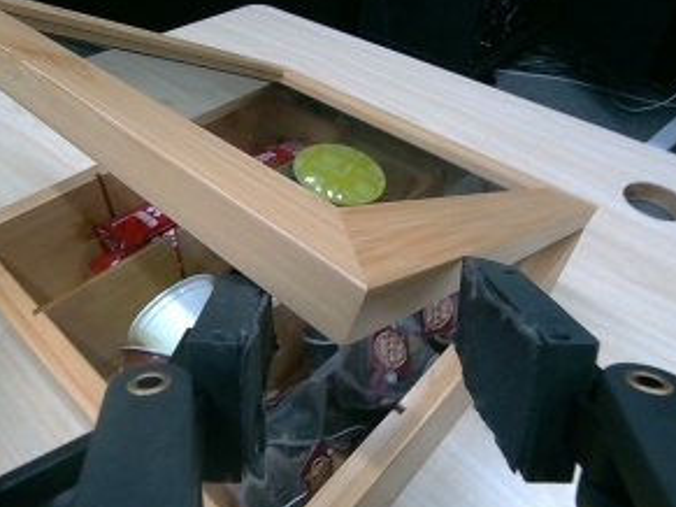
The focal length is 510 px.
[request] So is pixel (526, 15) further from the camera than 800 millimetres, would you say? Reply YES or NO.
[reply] YES
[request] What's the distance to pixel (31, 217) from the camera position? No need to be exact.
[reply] 258 millimetres
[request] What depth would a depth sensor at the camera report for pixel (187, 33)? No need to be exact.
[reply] 605 millimetres
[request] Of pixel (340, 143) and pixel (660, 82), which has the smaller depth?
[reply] Pixel (340, 143)
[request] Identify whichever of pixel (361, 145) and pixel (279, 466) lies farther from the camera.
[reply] Pixel (361, 145)
